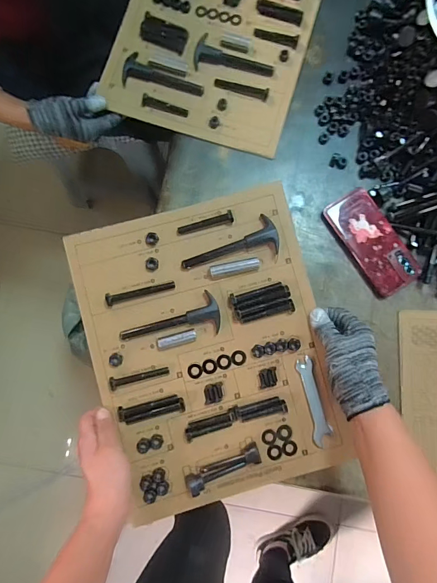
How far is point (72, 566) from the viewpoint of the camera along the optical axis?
36.4cm

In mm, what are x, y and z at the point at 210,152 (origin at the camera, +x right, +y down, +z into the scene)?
(-14, -232, 608)

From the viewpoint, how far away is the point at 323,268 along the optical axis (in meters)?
0.58

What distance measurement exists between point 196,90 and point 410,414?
0.62 meters

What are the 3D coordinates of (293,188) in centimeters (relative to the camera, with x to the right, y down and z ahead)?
(12.3, -16.9, 60.1)

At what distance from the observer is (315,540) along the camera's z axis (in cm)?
118.4

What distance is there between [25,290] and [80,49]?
3.110 feet

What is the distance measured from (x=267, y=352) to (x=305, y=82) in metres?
0.47

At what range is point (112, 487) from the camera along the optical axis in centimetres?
40.5

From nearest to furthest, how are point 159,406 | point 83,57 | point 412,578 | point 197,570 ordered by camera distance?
1. point 412,578
2. point 159,406
3. point 197,570
4. point 83,57

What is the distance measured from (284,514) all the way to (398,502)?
1.05 metres

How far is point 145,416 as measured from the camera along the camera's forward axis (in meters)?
0.48

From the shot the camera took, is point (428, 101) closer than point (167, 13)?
Yes

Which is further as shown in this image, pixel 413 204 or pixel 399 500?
pixel 413 204

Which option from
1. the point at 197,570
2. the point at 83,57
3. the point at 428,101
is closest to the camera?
the point at 428,101

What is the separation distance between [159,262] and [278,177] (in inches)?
10.04

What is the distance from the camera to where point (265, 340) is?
0.49 metres

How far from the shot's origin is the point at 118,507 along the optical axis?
40.3 cm

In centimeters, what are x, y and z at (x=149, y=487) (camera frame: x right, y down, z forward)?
(-8.8, 25.1, 46.3)

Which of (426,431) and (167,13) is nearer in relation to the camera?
(426,431)

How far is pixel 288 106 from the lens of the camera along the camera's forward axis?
0.62 meters

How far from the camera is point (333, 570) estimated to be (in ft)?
4.12

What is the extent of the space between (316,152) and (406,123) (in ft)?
0.46
